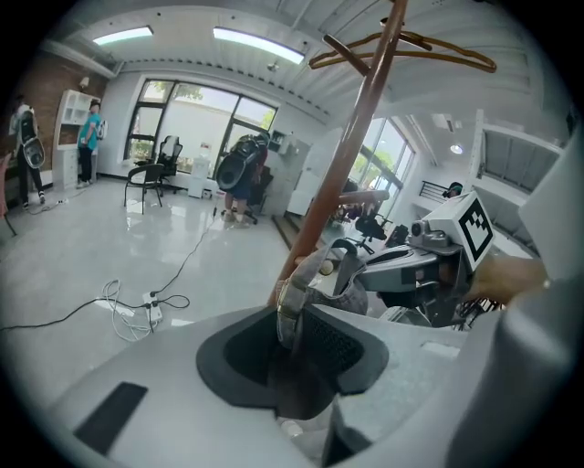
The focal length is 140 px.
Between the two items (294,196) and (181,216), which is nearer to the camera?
(181,216)

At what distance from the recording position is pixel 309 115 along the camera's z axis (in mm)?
2676

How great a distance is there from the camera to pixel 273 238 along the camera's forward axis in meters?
2.318

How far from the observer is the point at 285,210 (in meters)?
3.298

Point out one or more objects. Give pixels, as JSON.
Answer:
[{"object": "cap", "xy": [301, 287]}]

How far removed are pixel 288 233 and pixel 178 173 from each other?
286.7 centimetres

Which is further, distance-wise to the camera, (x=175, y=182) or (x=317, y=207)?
(x=175, y=182)

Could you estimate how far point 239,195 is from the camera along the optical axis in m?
1.970

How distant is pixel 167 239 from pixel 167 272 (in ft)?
1.750

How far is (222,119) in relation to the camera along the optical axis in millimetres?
2402

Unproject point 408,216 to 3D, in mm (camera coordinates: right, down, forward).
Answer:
(5260, -860, 5092)

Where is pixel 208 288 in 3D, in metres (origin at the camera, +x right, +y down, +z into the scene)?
(-0.690, 0.443, 1.008)

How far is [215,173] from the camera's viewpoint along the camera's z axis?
9.546 feet

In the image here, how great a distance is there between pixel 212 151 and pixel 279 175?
173.1 centimetres

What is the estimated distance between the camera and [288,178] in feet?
9.743

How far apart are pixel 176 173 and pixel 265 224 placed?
94.32 inches

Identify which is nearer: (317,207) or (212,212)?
(317,207)

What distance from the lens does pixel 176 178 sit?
2.429 m
